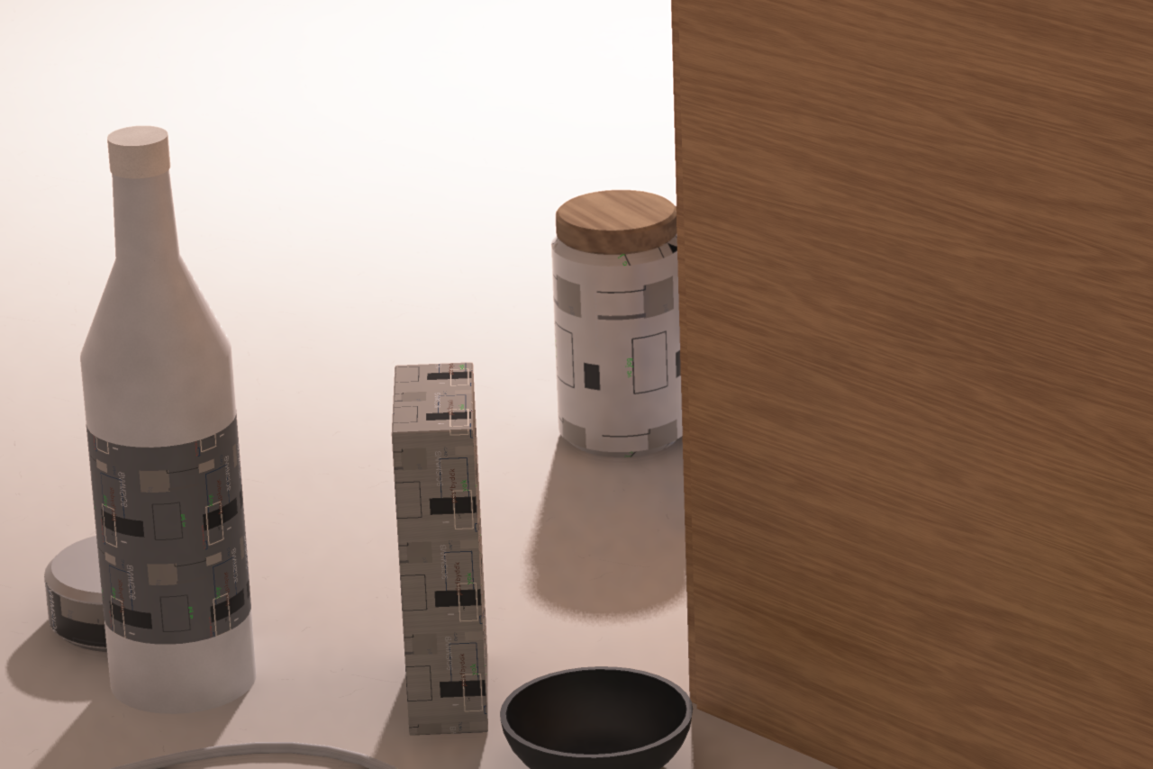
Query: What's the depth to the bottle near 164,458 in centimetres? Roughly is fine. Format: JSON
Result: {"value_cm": 195}
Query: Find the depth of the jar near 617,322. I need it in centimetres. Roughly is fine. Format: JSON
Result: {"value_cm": 224}
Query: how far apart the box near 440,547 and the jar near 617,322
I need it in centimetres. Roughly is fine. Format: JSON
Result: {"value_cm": 34}
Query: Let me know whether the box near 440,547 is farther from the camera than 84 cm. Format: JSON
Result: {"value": true}
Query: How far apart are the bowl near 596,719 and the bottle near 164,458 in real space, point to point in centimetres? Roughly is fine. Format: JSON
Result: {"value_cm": 25}
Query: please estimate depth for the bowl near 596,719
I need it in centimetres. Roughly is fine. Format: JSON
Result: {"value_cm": 196}
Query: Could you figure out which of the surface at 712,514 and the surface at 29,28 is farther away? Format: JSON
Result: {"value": "surface at 29,28"}
